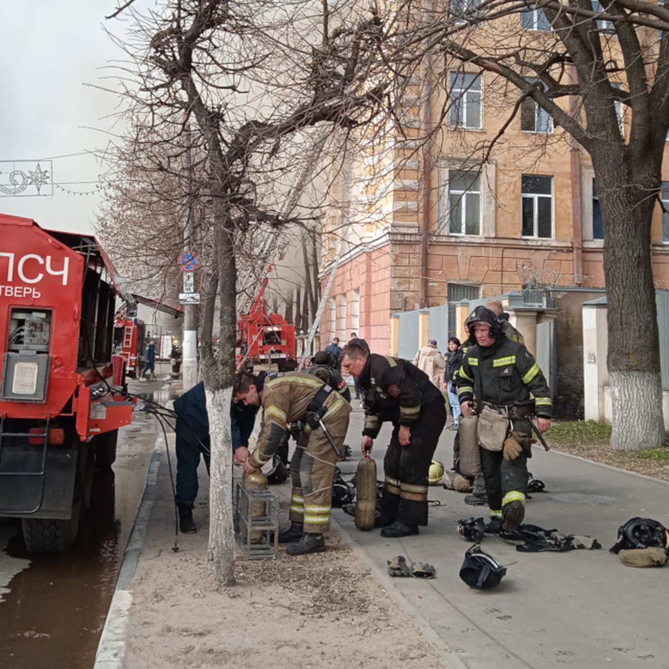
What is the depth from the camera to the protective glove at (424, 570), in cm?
503.9
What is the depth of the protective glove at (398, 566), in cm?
507.8
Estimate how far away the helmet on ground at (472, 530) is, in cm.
598.8
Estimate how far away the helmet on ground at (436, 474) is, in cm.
822.7
